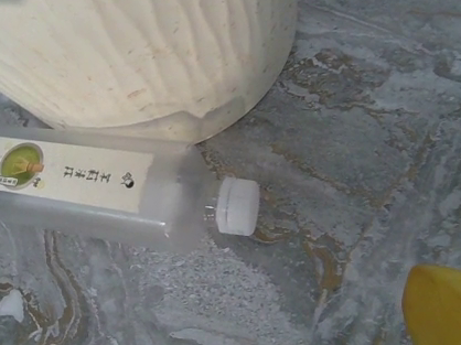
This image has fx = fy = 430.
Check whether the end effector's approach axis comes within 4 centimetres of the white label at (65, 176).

nope

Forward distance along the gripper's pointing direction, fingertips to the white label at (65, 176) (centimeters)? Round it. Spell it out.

fourteen centimetres

